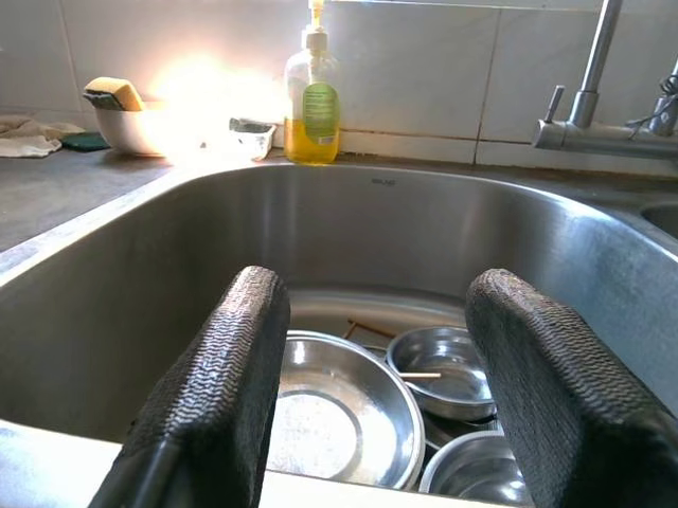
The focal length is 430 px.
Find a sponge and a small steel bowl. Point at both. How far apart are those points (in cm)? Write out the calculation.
Sponge: pixel (117, 94), depth: about 48.3 cm
Small steel bowl: pixel (443, 349), depth: about 48.7 cm
Offset in the image plane: about 46.8 cm
Depth offset = 48.7 - 48.3 = 0.4 cm
Total distance = sqrt(offset in the image plane^2 + depth offset^2) = sqrt(46.8^2 + 0.4^2) = 46.8 cm
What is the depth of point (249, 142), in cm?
53.6
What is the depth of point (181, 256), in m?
0.44
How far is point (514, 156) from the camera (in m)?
0.58
